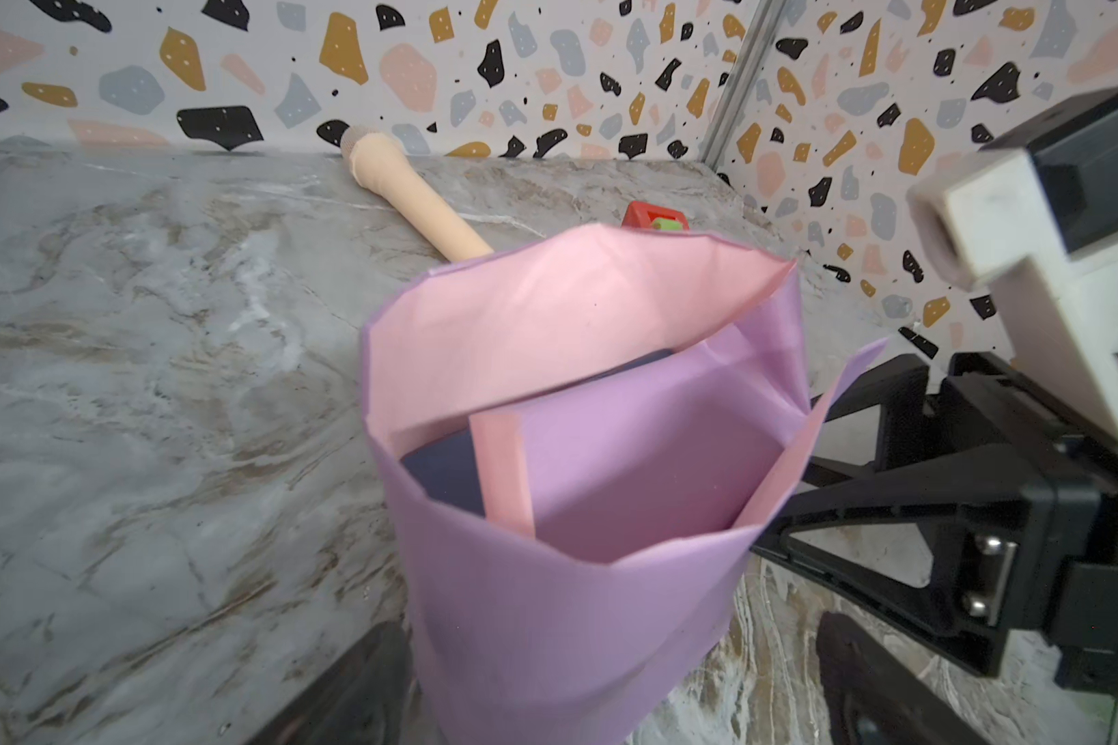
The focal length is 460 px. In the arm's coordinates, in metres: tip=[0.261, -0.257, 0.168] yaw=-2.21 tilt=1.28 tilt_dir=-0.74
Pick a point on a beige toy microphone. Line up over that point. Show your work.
Beige toy microphone: pixel (375, 158)
Spot straight below the gripper: (611, 653)
Error right in the picture ≈ -0.180 m
Error up in the picture ≈ 0.387 m
Picture right, in the arm's axes = (cos(yaw), sin(yaw)) = (cos(-2.21), sin(-2.21)) = (-0.597, -0.803)
Picture up, in the arm's axes = (-sin(yaw), cos(yaw)) = (0.803, -0.597)
Move = error right · picture right + error up · picture up = -0.180 · (-0.597, -0.803) + 0.387 · (0.803, -0.597) = (0.418, -0.086) m
Goal = tip + move = (0.261, -0.257) + (0.418, -0.086) = (0.679, -0.343) m
Length of the move = √(0.418² + (-0.086)²) = 0.427 m
Lined up before the move (within 0.02 m)? 0.427 ≥ 0.02, so no
